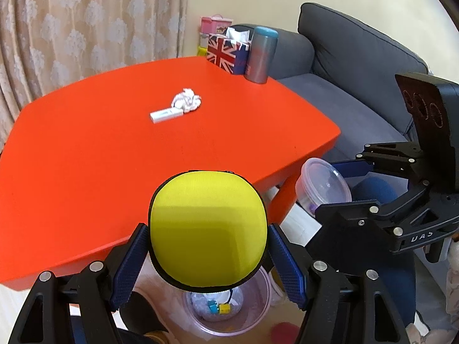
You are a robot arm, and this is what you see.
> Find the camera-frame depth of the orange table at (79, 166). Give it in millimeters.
237
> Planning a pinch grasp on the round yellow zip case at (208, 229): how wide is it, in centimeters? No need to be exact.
7
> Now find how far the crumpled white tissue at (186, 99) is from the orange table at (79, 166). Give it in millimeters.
207
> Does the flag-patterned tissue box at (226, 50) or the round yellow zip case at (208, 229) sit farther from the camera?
flag-patterned tissue box
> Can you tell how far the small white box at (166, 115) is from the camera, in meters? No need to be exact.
0.32
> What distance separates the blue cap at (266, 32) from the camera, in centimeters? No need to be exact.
36
